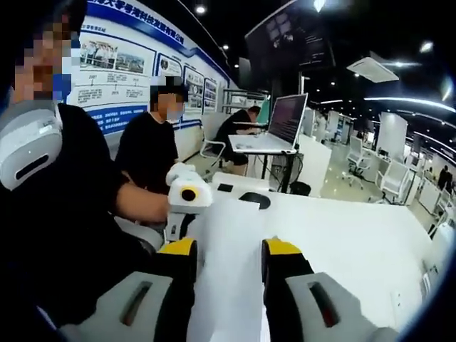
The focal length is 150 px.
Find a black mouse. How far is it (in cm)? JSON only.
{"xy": [254, 197], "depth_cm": 46.4}
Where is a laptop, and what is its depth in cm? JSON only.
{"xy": [279, 140], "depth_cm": 68.7}
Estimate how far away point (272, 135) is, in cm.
78.9
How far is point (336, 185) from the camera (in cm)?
247.2
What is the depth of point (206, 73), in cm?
296.3
